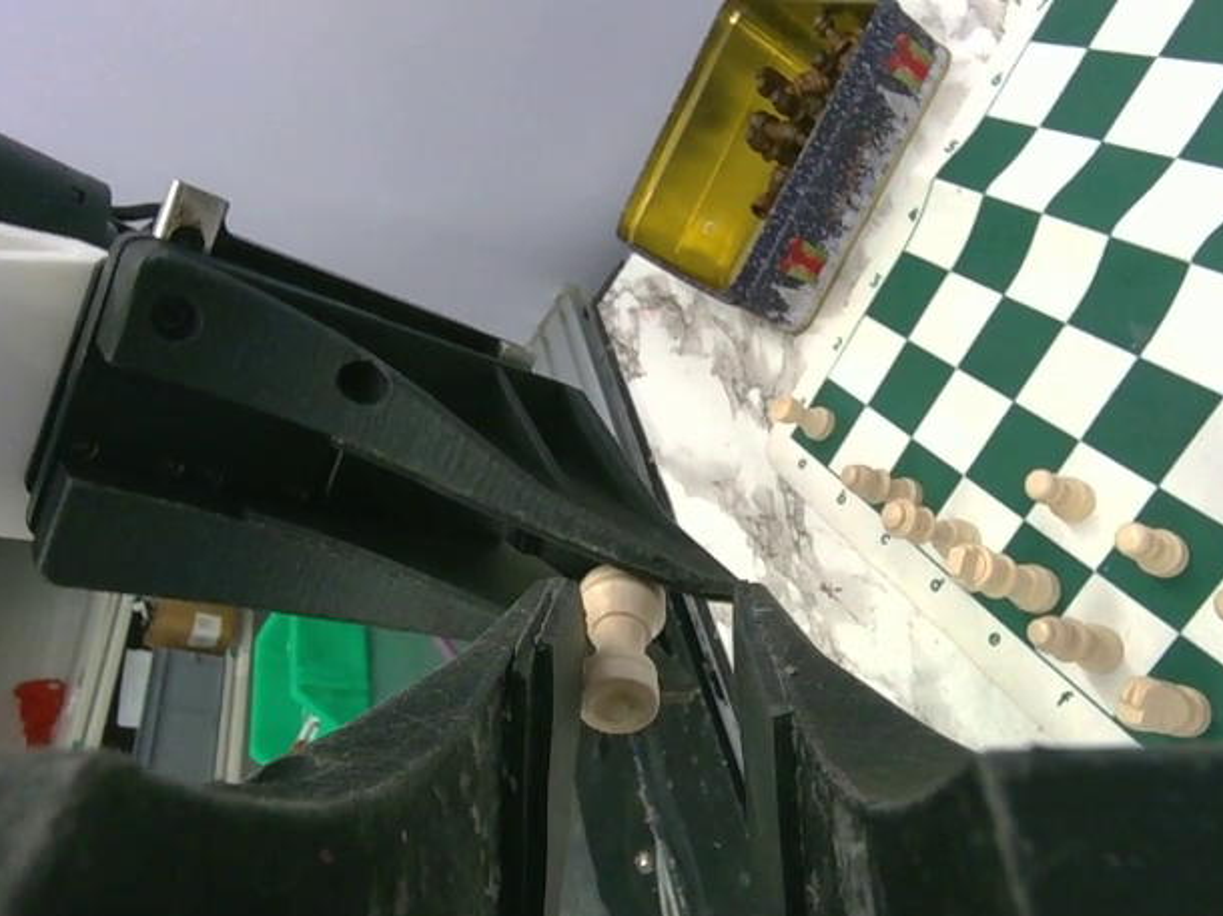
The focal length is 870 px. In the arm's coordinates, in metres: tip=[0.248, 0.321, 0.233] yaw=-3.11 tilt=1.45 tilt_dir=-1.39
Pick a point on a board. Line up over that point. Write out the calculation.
Board: at (1197, 299)
Spot straight below the gripper: (1200, 757)
Offset right in the picture ≈ 0.045 m
Offset up in the picture ≈ 0.152 m
Picture right, in the arm's axes = (cos(yaw), sin(yaw)) = (cos(-3.11), sin(-3.11)) = (-1.000, -0.032)
Picture up, in the arm's axes = (-sin(yaw), cos(yaw)) = (0.032, -1.000)
Move = offset right × picture right + offset up × picture up = 0.045 × (-1.000, -0.032) + 0.152 × (0.032, -1.000) = (-0.040, -0.153) m
Goal = tip + move = (0.248, 0.321) + (-0.040, -0.153) = (0.208, 0.168) m
Length of the move = √((-0.040)² + (-0.153)²) = 0.158 m
Lined up to begin with (within 0.02 m)? 0.158 ≥ 0.02, so no
